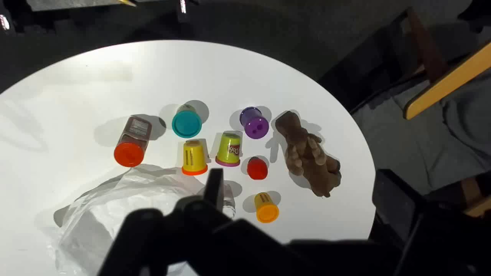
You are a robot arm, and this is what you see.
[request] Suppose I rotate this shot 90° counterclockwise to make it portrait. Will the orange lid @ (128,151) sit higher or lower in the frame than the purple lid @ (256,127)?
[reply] lower
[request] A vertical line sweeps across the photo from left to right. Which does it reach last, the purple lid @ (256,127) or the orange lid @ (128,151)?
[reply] the purple lid
